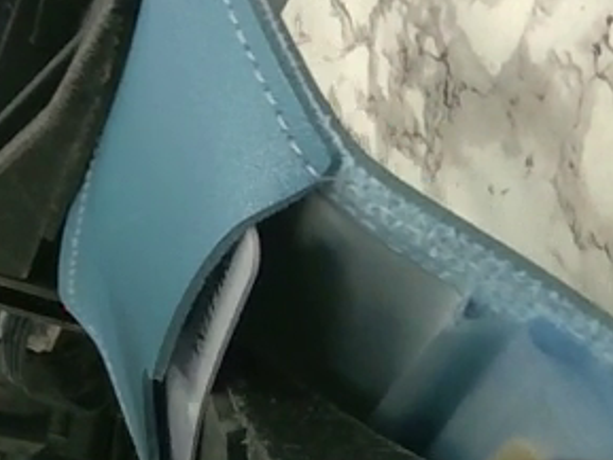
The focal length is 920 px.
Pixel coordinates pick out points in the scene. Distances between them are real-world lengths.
* **distance the spot at (393, 155) to the spot at (270, 325):** 31.7 cm.
* **distance the spot at (499, 185) to the spot at (554, 448):** 26.9 cm.
* **Distance (the spot at (3, 230), the spot at (7, 372)):** 9.9 cm.
* **farther one between the spot at (7, 372) and the spot at (270, 325):** The spot at (7, 372).
* **distance camera to the spot at (321, 227):** 10.1 cm.
* **deeper of the spot at (3, 230) and the spot at (554, 448):** The spot at (3, 230).
* **depth at the spot at (393, 155):** 42.7 cm.
